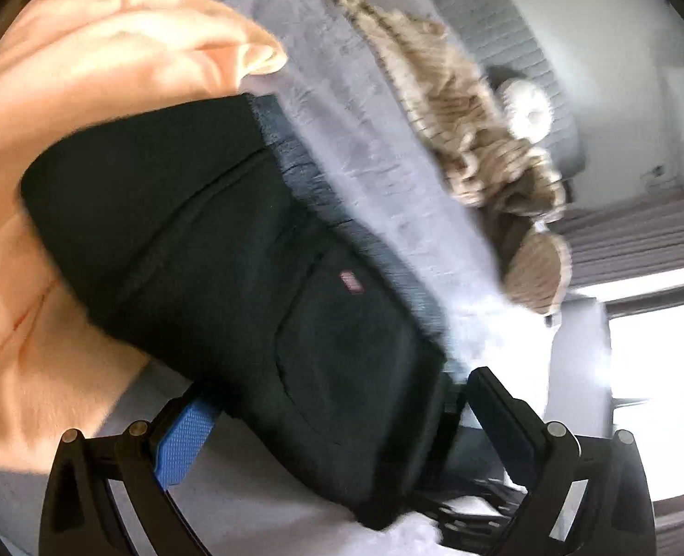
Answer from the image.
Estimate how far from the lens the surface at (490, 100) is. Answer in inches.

Approximately 19.6 in.

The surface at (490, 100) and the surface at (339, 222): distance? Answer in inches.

About 22.6 in apart.

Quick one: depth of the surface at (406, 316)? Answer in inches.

The surface at (406, 316) sits about 10.4 in away.

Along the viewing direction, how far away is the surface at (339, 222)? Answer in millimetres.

218 mm from the camera.

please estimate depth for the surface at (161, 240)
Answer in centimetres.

Close to 11.9 cm.

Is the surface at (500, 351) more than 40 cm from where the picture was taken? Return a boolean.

True

